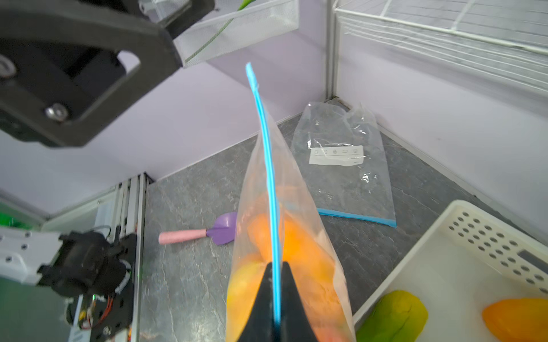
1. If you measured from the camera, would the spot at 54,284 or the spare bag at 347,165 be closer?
spot at 54,284
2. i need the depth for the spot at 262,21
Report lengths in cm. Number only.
39.8
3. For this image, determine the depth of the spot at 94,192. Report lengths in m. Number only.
0.600
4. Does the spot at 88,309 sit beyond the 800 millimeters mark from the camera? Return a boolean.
false
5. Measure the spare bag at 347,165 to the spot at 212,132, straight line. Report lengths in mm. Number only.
435
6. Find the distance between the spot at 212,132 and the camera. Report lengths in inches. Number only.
25.3
